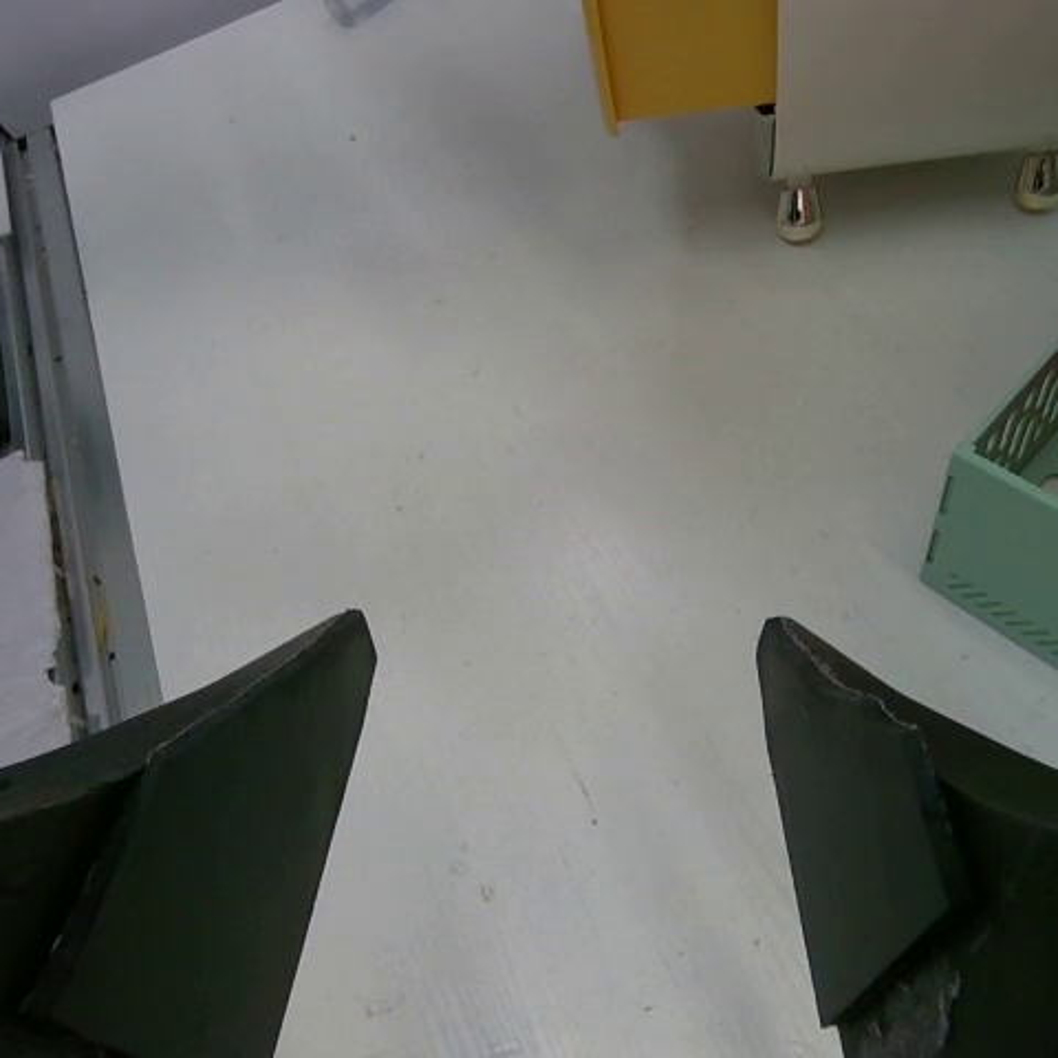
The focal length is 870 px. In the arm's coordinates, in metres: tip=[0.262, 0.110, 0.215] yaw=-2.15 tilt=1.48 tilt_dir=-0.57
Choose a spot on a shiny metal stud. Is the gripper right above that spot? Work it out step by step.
Shiny metal stud: pixel (1043, 181)
Where the gripper would land: (665, 888)
Gap right in the image ≈ 0.210 m
Gap up in the image ≈ 0.329 m
Image right, in the arm's axes = (cos(yaw), sin(yaw)) = (cos(-2.15), sin(-2.15)) = (-0.547, -0.837)
Image up, in the arm's axes = (-sin(yaw), cos(yaw)) = (0.837, -0.547)
Move = gap right × image right + gap up × image up = 0.210 × (-0.547, -0.837) + 0.329 × (0.837, -0.547) = (0.161, -0.356) m
Target = tip + move = (0.262, 0.110) + (0.161, -0.356) = (0.423, -0.246) m
Length of the move = √(0.161² + (-0.356)²) = 0.391 m
Lined up (within 0.02 m)? 0.391 ≥ 0.02, so no
